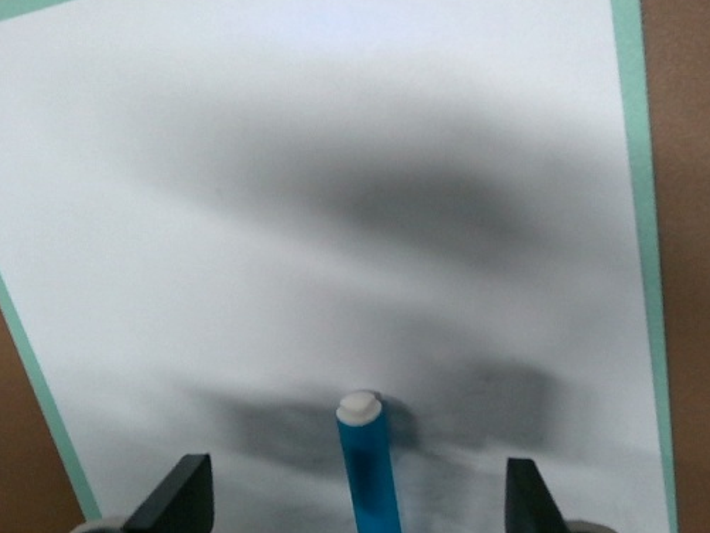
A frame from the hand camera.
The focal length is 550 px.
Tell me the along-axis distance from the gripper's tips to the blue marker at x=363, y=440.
Something like 14 mm.

